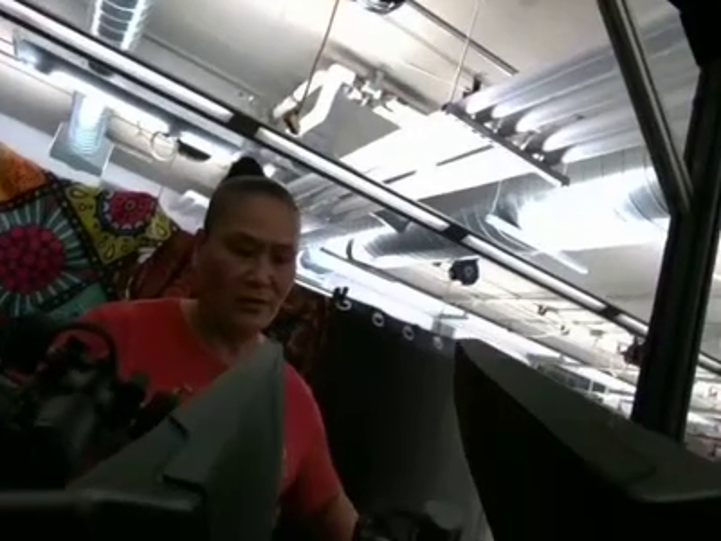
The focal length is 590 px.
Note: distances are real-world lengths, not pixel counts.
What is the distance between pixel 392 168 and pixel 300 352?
1.58 m

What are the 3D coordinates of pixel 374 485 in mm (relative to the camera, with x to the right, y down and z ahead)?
(51, 875, 2410)

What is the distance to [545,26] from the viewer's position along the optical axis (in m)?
2.99

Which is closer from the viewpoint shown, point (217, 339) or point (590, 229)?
point (217, 339)

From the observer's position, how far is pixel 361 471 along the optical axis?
7.813 ft

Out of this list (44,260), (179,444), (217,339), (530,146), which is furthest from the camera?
(530,146)

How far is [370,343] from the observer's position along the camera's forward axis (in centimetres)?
246.0

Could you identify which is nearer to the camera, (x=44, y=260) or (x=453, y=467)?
(x=44, y=260)

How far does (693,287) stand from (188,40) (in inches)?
143.38

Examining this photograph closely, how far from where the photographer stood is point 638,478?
0.06 meters

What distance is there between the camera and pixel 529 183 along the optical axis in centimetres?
330.2

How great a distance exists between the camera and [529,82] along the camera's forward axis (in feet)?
7.54

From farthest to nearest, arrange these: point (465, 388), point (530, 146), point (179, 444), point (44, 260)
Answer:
point (530, 146), point (44, 260), point (465, 388), point (179, 444)

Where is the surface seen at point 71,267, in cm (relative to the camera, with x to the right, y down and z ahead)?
(-89.6, -0.8, 175.7)

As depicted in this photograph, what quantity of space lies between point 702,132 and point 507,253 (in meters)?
2.86

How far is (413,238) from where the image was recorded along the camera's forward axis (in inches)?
184.05

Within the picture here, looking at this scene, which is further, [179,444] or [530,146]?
[530,146]

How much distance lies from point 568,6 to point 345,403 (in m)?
2.14

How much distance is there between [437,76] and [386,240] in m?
1.77

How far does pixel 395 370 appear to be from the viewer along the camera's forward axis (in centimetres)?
251.3

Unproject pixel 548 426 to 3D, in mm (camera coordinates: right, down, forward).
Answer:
(25, 21, 80)

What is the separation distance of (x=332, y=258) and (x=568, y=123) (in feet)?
10.64

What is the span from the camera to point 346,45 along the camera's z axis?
131.82 inches
